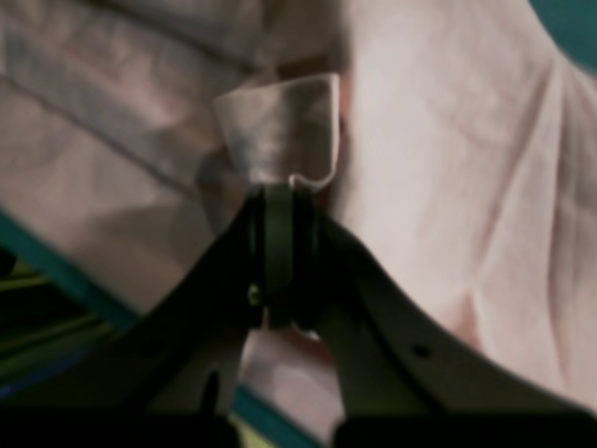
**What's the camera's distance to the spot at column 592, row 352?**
152 mm.

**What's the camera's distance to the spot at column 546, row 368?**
155 mm.

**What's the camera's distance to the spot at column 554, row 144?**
156 mm.

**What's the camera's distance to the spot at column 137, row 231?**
179 mm.

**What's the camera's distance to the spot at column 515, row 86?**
158 mm.

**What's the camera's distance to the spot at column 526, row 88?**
158 mm.

